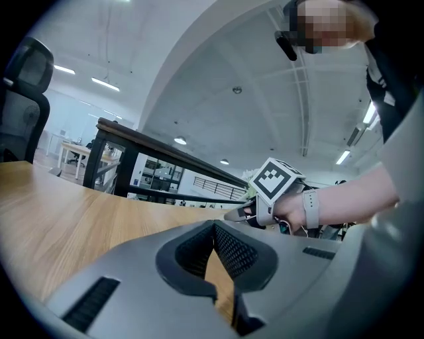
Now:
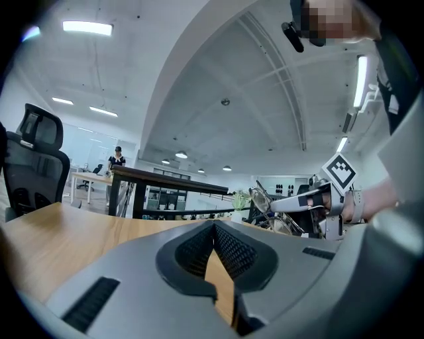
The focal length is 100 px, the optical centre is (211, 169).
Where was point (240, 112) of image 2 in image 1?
[248, 105]
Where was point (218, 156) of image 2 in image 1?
[217, 148]
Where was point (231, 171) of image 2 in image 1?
[228, 165]
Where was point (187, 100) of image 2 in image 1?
[195, 82]
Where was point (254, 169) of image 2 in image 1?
[252, 166]
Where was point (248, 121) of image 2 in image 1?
[255, 116]
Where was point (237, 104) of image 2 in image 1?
[248, 95]
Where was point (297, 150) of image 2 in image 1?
[298, 155]
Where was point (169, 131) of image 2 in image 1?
[171, 114]
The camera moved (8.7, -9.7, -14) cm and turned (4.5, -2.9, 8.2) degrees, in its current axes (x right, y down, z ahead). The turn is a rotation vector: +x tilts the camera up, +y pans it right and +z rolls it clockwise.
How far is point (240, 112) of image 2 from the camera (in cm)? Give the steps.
Match in image 1: (248, 105)
Lens distortion: too large to triangulate
Depth by eye ≈ 307.7 cm
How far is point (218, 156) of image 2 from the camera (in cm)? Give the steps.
Match in image 1: (217, 148)
Lens distortion: small
With the camera's turn undone = (217, 148) rotated by (-4.5, 2.9, -8.2) degrees = (219, 155)
Disparity in x = 219 − 218 = 1 px, too small to triangulate
Depth by eye ≈ 663.1 cm
